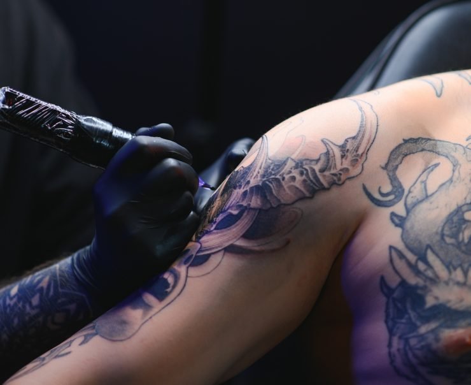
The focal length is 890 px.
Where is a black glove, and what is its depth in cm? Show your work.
Position in the image: (139, 215)
Edges: (102, 304), (172, 129)
Span in pixels = √((172 - 102)² + (304 - 129)²) = 188 px
Physical span ≈ 15.0 cm
Depth = focal length × physical span / span in pixels = 890 × 15.0 / 188 = 71.0 cm
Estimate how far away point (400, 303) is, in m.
0.660
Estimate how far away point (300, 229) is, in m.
0.677
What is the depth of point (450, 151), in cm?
68.8
